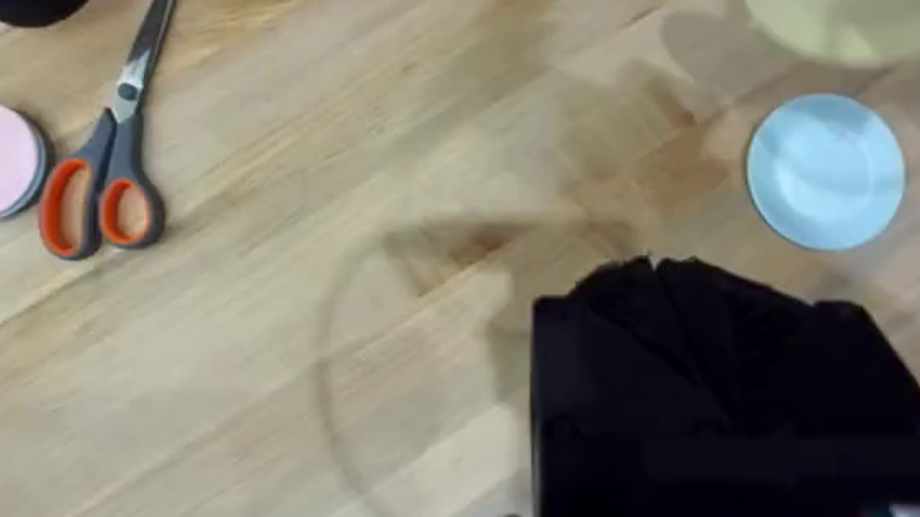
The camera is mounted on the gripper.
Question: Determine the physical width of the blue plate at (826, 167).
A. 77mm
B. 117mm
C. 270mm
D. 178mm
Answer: B

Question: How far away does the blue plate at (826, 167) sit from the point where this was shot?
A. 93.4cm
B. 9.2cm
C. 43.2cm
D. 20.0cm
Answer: C

